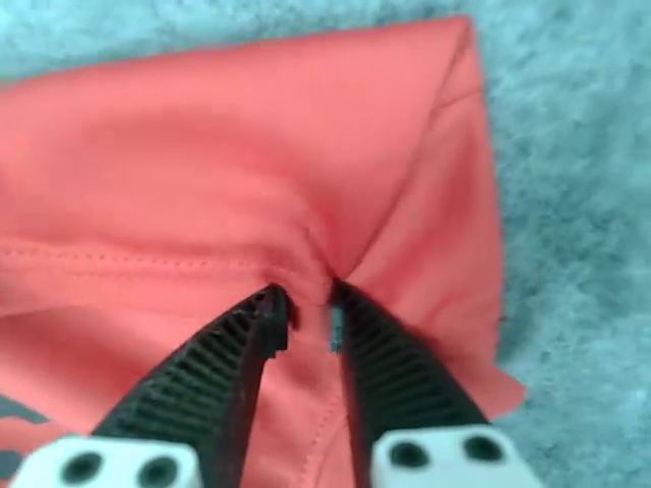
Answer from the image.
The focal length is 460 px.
Which of these two is further from the camera: point (507, 22), point (299, 248)?
(A) point (299, 248)
(B) point (507, 22)
A
What is the distance between the camera and point (285, 298)?
(A) 2.5 centimeters
(B) 11.8 centimeters
(C) 5.4 centimeters
(D) 1.1 centimeters
B
depth from camera for point (387, 234)
(A) 20.4 centimeters
(B) 10.9 centimeters
B
Can you estimate how far point (442, 120) is from point (299, 248)?
(A) 4.4 centimeters
(B) 7.5 centimeters
(C) 2.6 centimeters
A
